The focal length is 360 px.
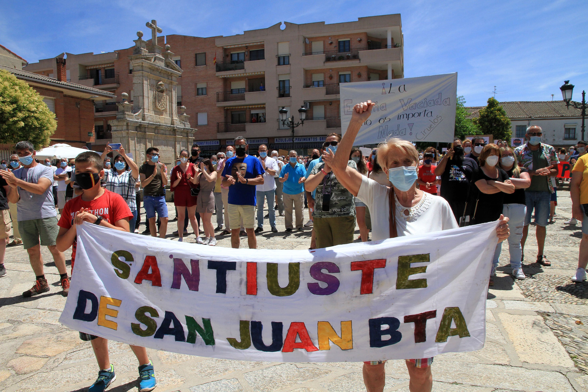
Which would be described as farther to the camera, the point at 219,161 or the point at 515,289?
the point at 219,161

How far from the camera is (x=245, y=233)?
28.6 ft

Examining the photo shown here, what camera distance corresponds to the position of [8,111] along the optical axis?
1998 centimetres

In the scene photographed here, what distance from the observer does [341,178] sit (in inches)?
89.0

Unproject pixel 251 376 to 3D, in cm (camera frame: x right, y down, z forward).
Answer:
(-34, 146, 289)

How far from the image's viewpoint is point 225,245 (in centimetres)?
719

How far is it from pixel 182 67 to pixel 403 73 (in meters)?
23.8

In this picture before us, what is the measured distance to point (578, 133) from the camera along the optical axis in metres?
47.5

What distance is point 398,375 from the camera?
2879 mm

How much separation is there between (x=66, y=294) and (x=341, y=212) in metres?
3.78

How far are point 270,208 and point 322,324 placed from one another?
6.80 metres

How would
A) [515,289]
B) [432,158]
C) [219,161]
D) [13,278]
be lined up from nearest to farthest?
[515,289]
[13,278]
[432,158]
[219,161]

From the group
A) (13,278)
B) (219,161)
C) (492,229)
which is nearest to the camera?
(492,229)

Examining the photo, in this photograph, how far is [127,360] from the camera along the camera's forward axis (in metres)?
3.14

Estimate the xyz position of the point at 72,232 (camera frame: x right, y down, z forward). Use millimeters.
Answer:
(-1665, 271, 2682)

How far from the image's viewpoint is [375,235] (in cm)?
232

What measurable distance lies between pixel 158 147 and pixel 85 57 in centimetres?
3124

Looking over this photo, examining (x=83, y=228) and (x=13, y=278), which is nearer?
(x=83, y=228)

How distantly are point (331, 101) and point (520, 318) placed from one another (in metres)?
32.1

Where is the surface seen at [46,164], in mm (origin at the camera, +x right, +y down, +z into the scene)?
(-8680, -1097, 12516)

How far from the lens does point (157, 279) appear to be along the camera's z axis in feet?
8.03

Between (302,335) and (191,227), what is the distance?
8.31 m

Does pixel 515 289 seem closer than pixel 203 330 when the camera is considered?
No
